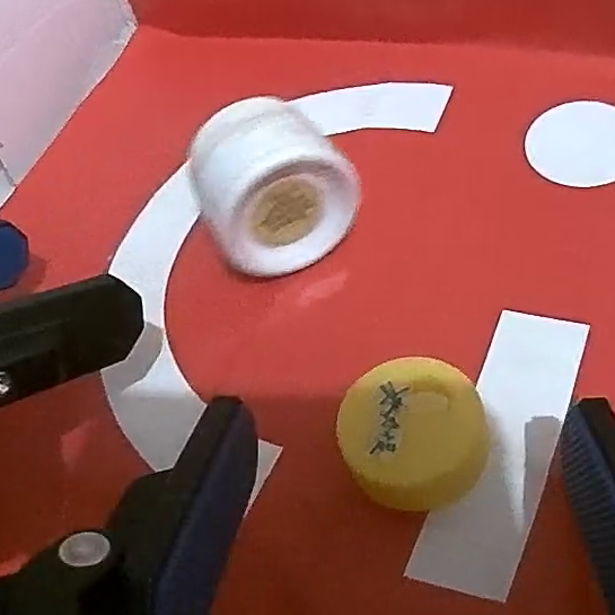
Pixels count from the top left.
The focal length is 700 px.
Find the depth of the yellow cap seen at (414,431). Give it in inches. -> It's about 5.1 inches away.
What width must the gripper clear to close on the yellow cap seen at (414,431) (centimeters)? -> I'd estimate 2.9 centimeters.
